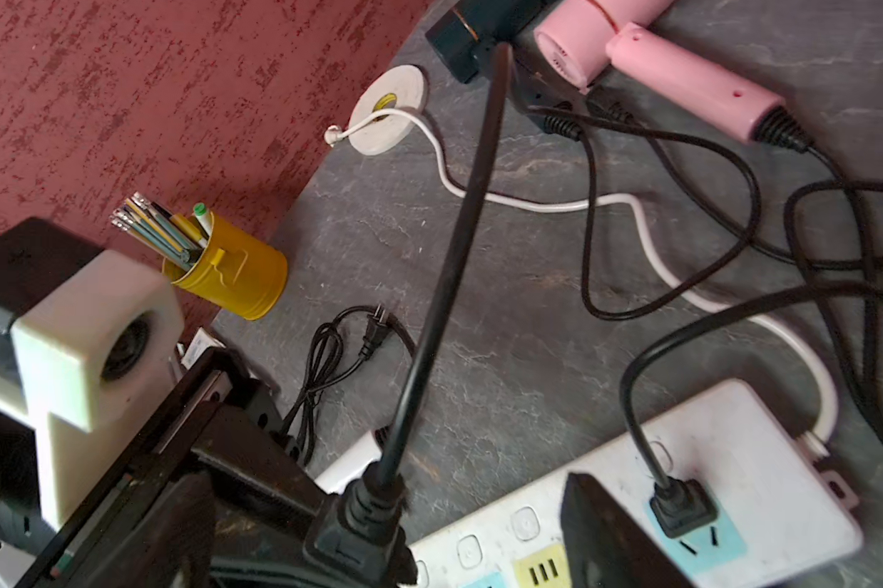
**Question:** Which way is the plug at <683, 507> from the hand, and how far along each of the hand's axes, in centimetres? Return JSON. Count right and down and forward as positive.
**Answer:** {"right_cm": 14.6, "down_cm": 13.2, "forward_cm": 9.5}

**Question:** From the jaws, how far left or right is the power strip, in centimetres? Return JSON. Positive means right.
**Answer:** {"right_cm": 6.3}

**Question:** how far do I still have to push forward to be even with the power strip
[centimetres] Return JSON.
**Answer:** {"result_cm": 11.6}

